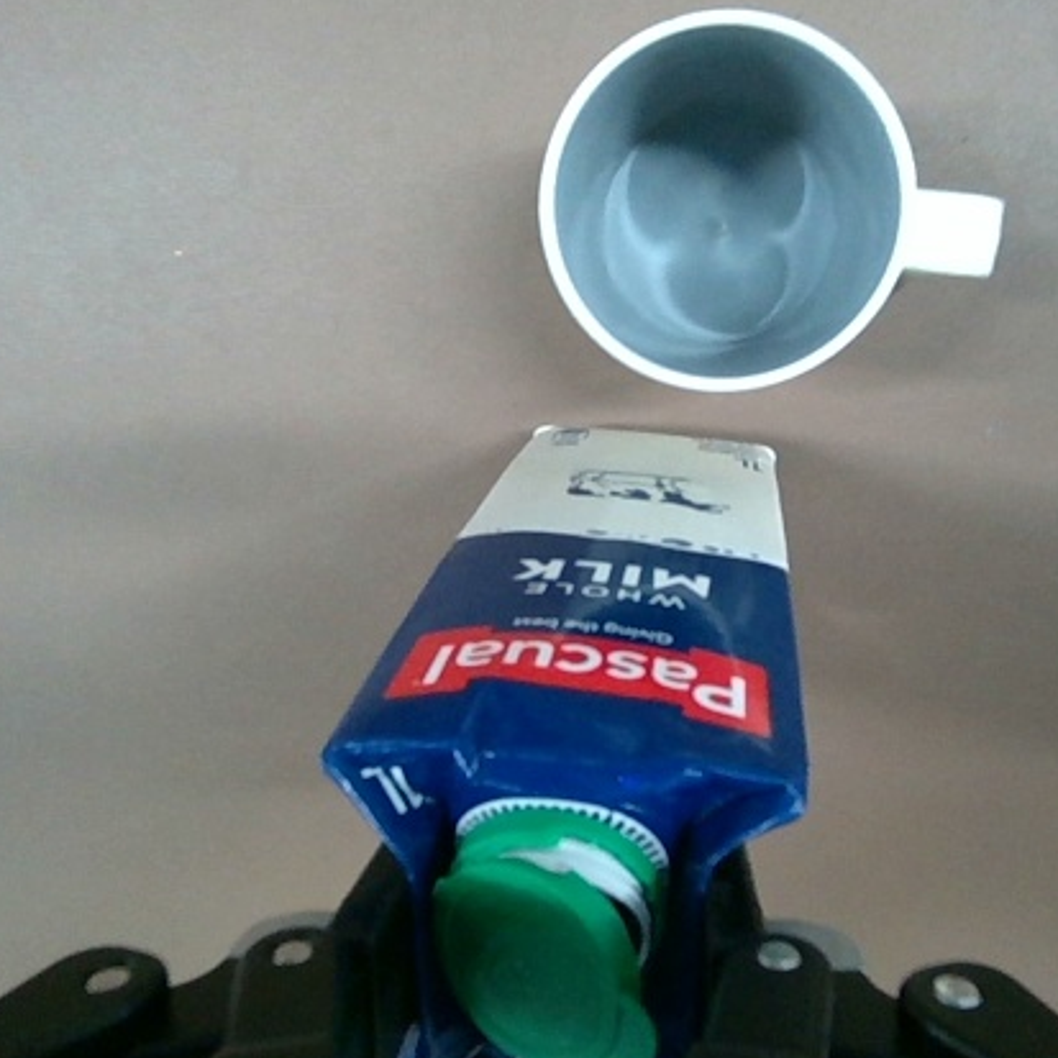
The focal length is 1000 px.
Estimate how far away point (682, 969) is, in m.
0.13
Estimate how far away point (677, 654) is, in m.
0.16
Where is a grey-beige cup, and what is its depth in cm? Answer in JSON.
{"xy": [723, 193], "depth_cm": 30.9}
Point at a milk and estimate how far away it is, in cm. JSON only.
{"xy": [598, 649], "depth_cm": 15.6}
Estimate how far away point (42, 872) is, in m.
0.39
